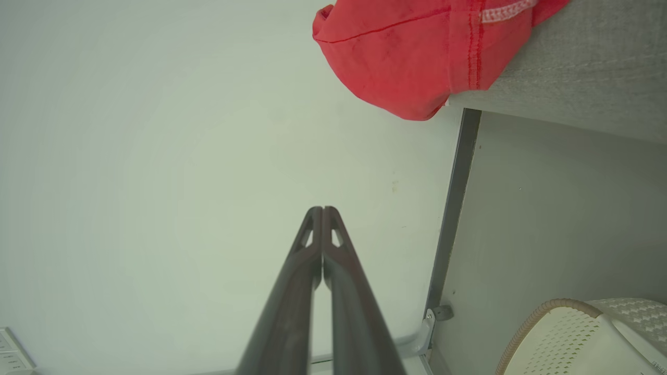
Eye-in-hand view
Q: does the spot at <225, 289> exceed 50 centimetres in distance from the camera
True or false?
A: True
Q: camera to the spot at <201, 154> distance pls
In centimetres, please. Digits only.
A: 55.0
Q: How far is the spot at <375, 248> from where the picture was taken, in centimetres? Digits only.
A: 75.1
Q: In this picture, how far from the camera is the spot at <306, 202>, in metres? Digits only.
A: 0.644
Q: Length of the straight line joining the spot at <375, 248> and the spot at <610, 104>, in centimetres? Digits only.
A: 64.4
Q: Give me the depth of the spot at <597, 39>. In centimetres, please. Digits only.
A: 11.1
